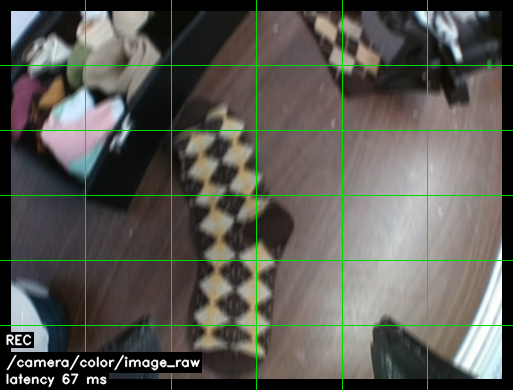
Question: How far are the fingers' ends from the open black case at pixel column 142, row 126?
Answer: 8.1 inches

